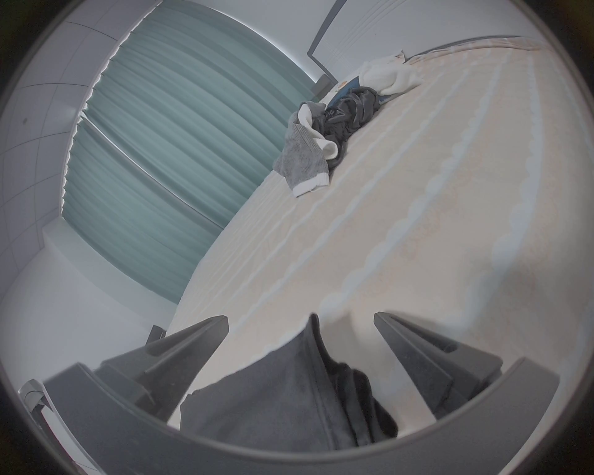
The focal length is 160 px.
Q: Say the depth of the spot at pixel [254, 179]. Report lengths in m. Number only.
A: 1.48
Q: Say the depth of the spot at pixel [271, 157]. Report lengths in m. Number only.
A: 1.41
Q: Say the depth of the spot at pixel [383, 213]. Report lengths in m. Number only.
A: 0.14
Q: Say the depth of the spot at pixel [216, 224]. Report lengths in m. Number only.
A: 1.62
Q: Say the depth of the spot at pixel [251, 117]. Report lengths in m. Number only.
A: 1.20
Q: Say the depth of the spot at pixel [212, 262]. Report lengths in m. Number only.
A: 0.74
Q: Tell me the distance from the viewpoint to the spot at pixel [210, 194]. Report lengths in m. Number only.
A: 1.46
